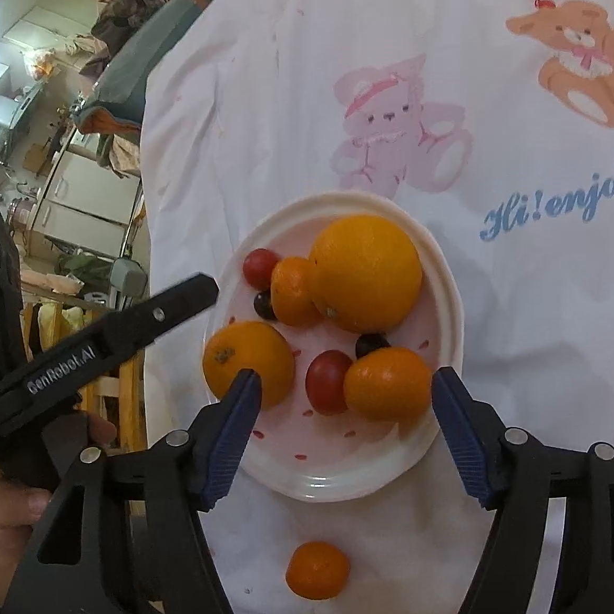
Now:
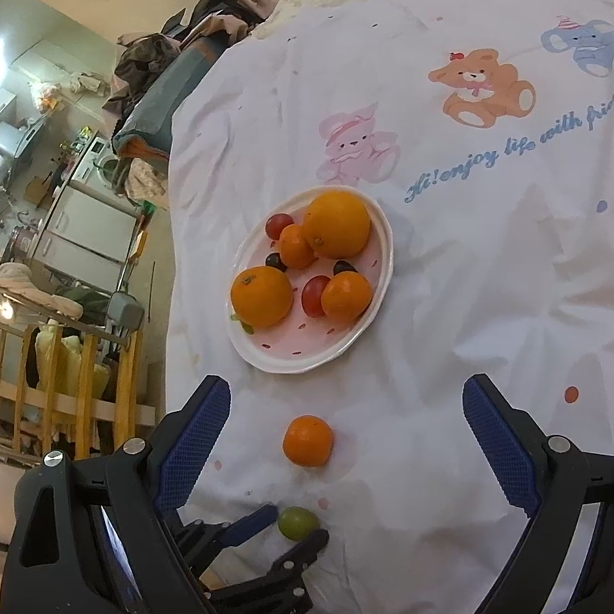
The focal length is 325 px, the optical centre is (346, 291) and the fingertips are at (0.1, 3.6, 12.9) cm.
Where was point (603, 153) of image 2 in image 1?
out of view
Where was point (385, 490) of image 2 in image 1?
out of view
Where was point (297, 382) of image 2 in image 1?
[304, 509]
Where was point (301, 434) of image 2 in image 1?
[310, 577]
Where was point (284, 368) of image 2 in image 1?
[284, 484]
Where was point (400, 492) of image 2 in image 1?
out of view
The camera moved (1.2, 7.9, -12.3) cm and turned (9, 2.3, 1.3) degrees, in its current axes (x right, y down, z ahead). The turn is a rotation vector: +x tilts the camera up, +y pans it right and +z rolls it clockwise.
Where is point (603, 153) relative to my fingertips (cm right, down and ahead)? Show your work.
Match in image 1: out of view, so can't triangulate
Depth ≈ 18.2 cm
Right of the camera ≈ 20.8 cm
Down from the camera ≈ -11.1 cm
Offset = (right, down, depth) − fingertips = (20.8, -11.1, 18.2) − (0.1, 3.6, 12.9) = (20.7, -14.7, 5.3) cm
Between the fingers? no
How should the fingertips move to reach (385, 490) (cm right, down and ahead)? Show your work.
Match in image 1: out of view, so can't triangulate
Depth ≈ 19.2 cm
Right of the camera ≈ 2.7 cm
Down from the camera ≈ 13.8 cm
Offset = (right, down, depth) − fingertips = (2.7, 13.8, 19.2) − (0.1, 3.6, 12.9) = (2.6, 10.2, 6.3) cm
Between the fingers? no
